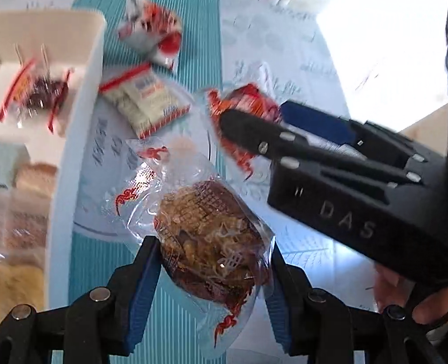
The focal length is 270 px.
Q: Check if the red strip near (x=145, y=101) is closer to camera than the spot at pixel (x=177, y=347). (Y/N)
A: N.
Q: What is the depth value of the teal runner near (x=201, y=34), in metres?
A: 0.352
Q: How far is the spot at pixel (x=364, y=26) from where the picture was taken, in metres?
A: 0.376
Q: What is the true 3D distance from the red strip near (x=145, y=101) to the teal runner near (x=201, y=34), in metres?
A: 0.156
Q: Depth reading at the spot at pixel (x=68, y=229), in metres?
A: 0.209
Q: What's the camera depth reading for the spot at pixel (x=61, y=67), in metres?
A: 0.267
